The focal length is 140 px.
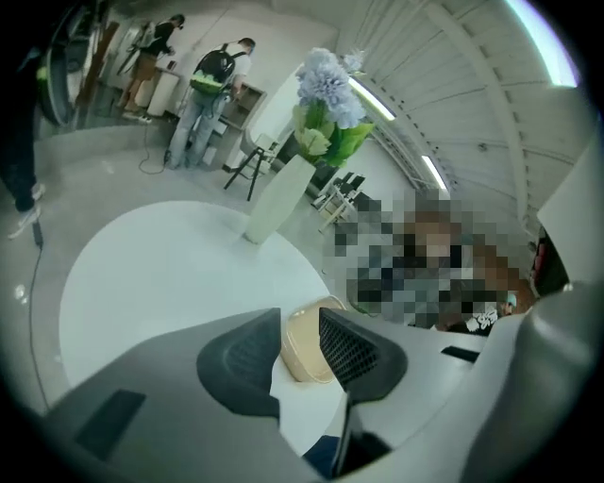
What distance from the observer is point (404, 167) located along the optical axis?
382.2cm

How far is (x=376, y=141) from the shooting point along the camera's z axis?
12.645 ft

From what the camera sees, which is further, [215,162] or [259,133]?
[259,133]

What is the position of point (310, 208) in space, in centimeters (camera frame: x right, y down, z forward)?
(24.6, -85.9, 384.3)

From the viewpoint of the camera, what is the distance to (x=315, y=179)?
4955 millimetres

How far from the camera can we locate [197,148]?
139.6 cm

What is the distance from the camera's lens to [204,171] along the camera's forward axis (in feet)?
5.775

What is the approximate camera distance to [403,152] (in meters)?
3.166

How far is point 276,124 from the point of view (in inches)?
99.28

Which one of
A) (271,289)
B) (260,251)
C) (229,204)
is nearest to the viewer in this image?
(271,289)

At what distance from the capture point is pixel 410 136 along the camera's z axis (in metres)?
2.367

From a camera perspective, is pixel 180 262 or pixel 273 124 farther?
pixel 273 124

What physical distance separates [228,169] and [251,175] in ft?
1.689

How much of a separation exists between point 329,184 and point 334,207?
1531mm

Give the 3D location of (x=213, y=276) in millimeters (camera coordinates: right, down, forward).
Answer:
(-158, 66, 229)

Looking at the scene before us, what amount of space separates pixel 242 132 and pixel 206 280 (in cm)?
250.3

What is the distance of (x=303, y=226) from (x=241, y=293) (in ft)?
8.176

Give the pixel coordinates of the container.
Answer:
(304,352)
